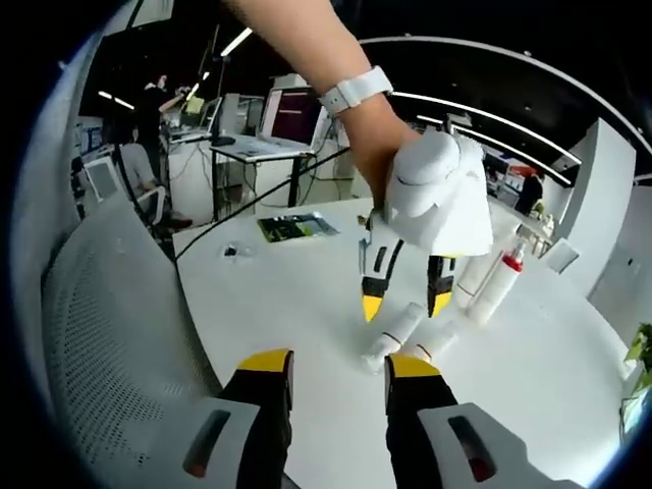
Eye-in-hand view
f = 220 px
I need to know which is nearer the camera, the spot at 494,359 or the spot at 206,255.
spot at 494,359
I'm checking: the spot at 450,265 further than 5in from the camera? Reply YES or NO.
YES
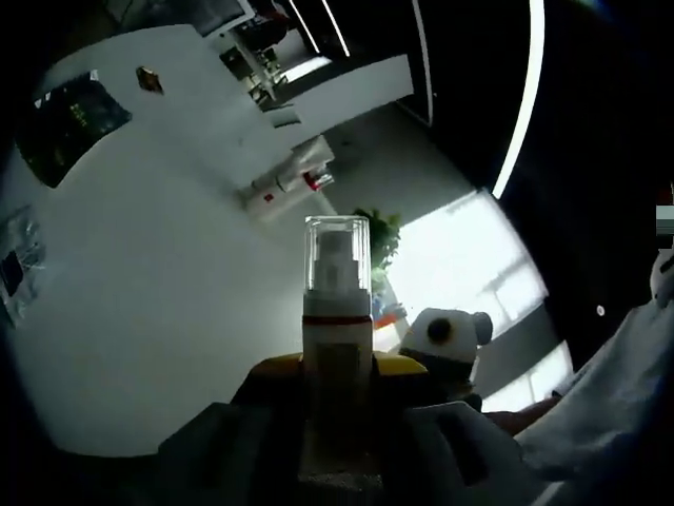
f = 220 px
I need to know which is nearer the camera, the spot at 448,283 or the spot at 313,387.
spot at 313,387
I'm checking: the pump bottle at 337,327 further than 8.2in from the camera? Reply YES or NO.
NO
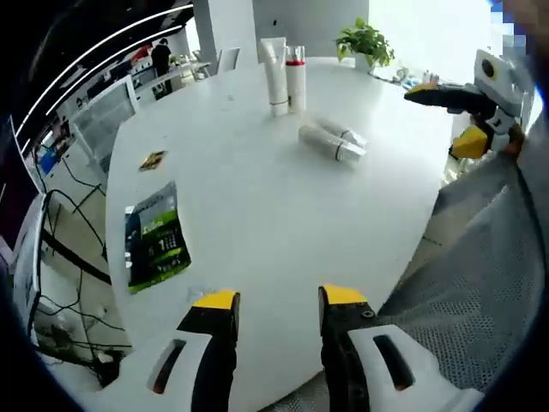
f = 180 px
I need to know which is nearer the camera, the spot at 241,215 or the white tube at 273,64.
spot at 241,215
I'm checking: the small brown packet at 154,160 further than 20in from the camera? Reply YES or NO.
NO
